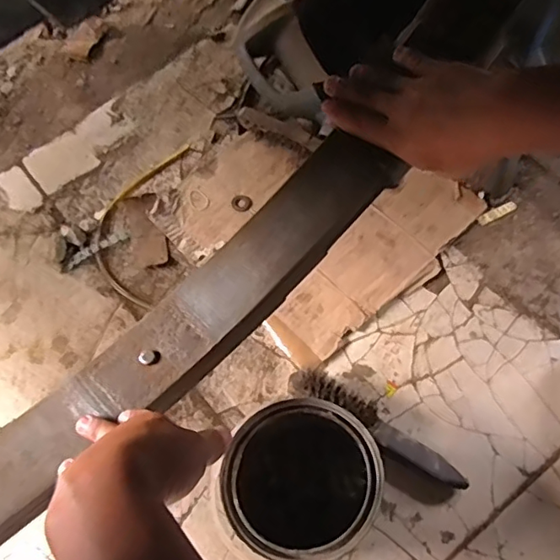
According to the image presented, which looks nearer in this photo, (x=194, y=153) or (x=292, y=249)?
(x=292, y=249)

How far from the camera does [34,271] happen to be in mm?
781

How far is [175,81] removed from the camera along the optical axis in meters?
0.890

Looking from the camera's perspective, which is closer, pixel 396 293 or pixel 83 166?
pixel 396 293

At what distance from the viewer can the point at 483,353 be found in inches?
26.70

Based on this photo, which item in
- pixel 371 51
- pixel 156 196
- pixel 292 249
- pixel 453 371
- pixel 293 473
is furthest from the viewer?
pixel 371 51

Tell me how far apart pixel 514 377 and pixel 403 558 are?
0.257 meters

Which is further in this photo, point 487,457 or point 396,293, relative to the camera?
point 396,293

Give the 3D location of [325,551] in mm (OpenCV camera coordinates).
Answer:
(41, 244, 465)

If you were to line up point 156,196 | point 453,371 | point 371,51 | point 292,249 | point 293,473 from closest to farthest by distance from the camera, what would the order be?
point 292,249 < point 293,473 < point 453,371 < point 156,196 < point 371,51

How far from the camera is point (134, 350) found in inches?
17.76

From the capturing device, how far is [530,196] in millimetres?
772

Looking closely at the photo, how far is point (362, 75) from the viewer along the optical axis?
1.600 feet

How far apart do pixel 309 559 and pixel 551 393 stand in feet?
1.215

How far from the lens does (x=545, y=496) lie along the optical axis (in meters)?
0.588

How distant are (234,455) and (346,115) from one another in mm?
324

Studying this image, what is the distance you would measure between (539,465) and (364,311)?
28.1cm

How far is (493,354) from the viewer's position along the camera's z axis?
0.675 m

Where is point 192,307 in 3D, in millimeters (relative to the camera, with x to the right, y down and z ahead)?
(-73, 25, 466)

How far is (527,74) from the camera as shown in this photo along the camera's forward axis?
35.5 centimetres

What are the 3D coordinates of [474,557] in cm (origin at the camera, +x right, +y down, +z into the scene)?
(21.7, 30.9, 57.0)

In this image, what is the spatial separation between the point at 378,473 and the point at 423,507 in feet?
0.514

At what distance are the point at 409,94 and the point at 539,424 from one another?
16.66 inches
